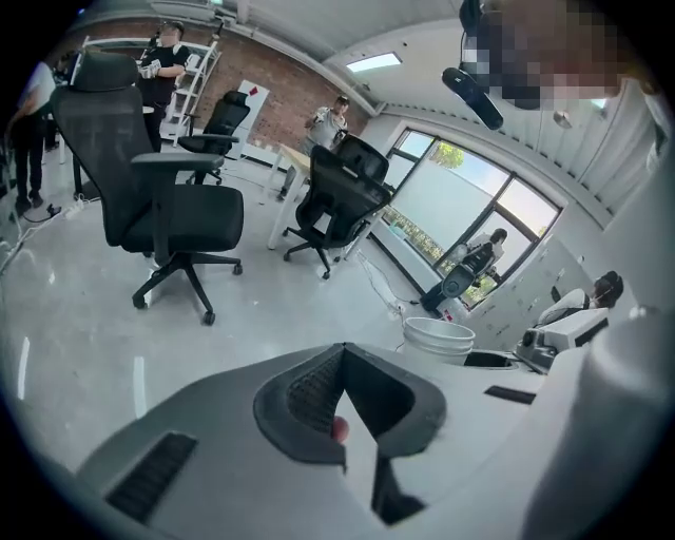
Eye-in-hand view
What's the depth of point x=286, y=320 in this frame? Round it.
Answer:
92 centimeters
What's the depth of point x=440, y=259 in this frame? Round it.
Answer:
251 centimeters
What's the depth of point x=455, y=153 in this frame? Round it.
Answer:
226 centimeters
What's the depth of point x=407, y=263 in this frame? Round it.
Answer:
267 centimeters
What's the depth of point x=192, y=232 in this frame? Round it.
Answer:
42 centimeters
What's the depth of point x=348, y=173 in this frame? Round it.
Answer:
74 centimeters
